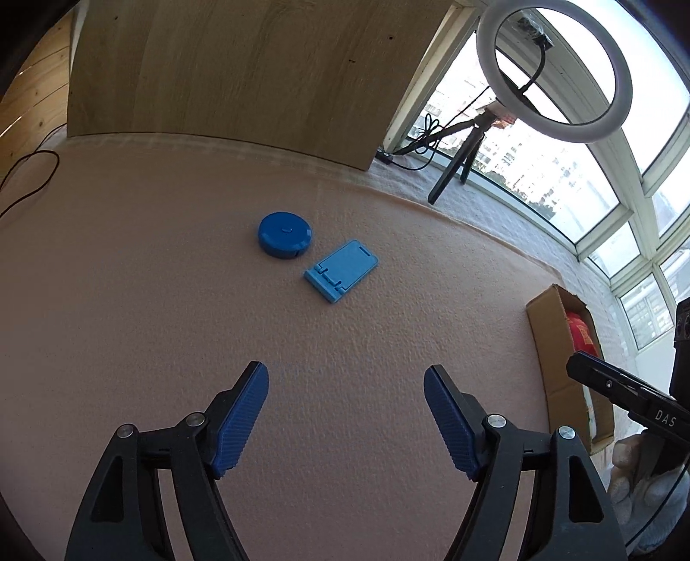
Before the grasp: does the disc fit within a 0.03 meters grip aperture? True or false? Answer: false
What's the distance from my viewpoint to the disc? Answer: 0.230 meters
